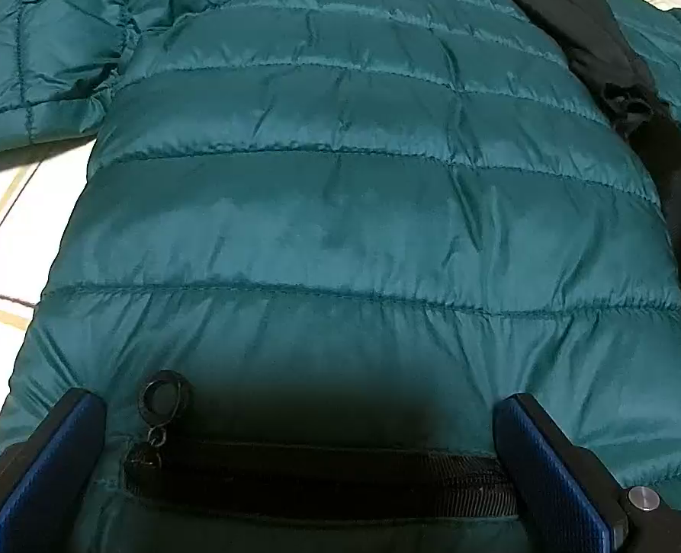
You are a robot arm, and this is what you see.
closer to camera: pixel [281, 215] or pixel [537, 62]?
pixel [281, 215]
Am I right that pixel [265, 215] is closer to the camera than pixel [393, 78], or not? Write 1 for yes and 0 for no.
1
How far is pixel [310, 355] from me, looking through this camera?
107 mm
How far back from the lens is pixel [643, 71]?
218 mm
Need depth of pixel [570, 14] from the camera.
227 mm
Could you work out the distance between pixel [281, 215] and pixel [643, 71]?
242 mm
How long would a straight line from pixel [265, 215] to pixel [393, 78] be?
83 mm
